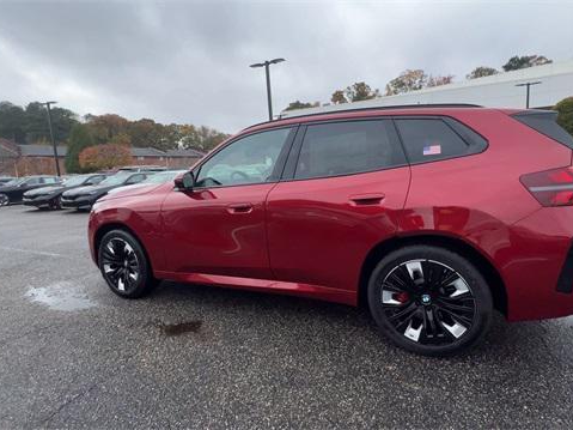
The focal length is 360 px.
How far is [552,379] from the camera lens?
2.03 meters

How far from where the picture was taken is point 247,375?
230 centimetres

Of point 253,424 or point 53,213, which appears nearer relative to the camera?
point 253,424

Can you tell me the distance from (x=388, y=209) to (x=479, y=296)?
0.78 metres

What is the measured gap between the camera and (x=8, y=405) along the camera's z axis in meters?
2.19

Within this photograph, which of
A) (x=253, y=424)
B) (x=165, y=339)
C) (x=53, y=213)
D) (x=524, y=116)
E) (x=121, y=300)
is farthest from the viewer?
(x=53, y=213)

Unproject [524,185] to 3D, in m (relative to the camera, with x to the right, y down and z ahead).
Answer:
(1.40, -0.18, 2.01)

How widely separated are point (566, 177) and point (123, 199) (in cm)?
369

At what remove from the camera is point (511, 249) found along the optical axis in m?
2.02

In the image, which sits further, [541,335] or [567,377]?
[541,335]

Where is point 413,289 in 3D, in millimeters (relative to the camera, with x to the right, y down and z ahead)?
(850, 495, 2325)

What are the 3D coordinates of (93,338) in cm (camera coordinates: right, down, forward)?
(-153, 99, 295)

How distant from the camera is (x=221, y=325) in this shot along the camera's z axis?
9.91 ft

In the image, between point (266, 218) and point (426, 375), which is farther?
point (266, 218)

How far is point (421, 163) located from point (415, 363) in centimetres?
131

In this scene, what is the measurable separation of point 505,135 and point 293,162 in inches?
57.1

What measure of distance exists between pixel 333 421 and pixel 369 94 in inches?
2642

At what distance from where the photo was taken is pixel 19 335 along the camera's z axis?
3113 millimetres

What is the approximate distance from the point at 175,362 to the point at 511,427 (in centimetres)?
205

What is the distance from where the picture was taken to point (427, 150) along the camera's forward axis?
2.32m

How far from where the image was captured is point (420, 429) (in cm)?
176

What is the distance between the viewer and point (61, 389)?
7.56 feet

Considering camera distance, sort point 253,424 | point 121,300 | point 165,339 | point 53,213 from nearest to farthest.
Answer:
point 253,424 < point 165,339 < point 121,300 < point 53,213
